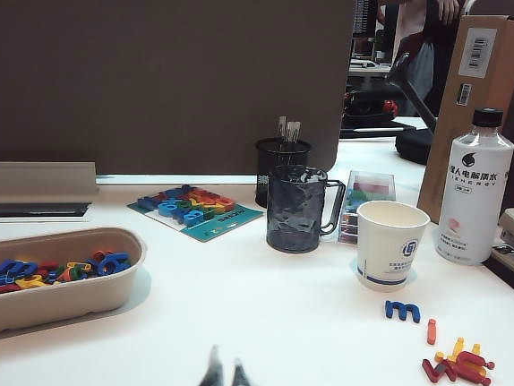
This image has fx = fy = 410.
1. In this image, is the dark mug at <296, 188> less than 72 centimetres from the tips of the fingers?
yes
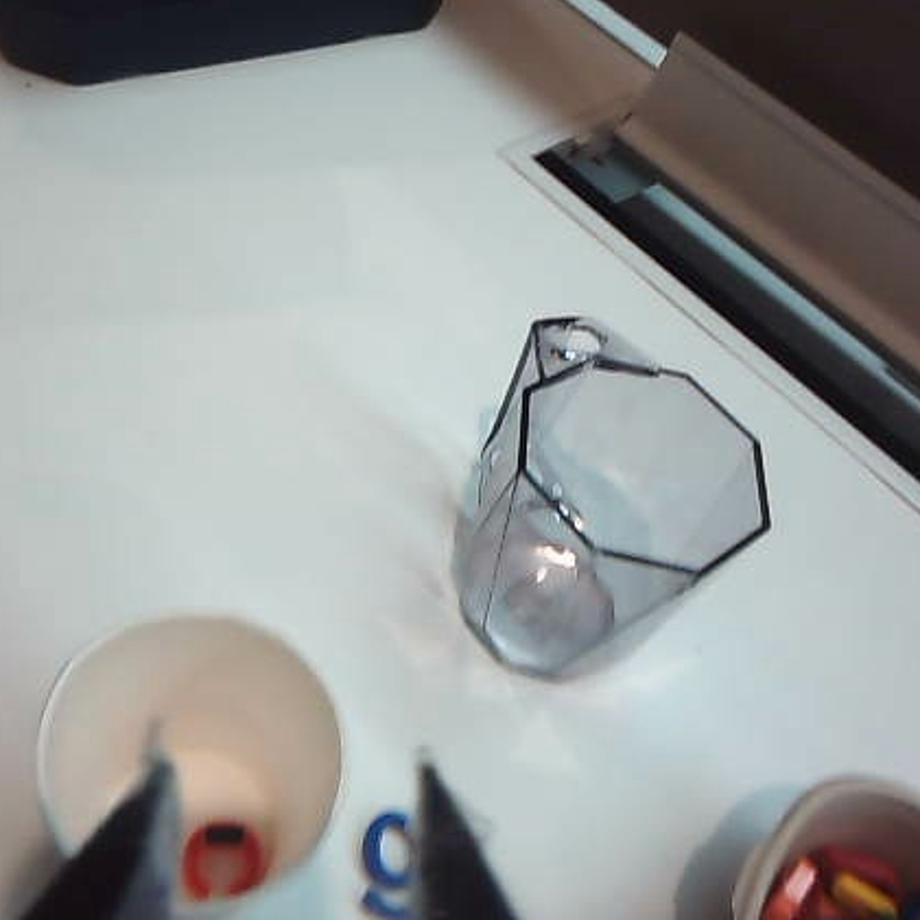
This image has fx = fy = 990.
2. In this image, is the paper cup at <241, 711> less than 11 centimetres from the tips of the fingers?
no
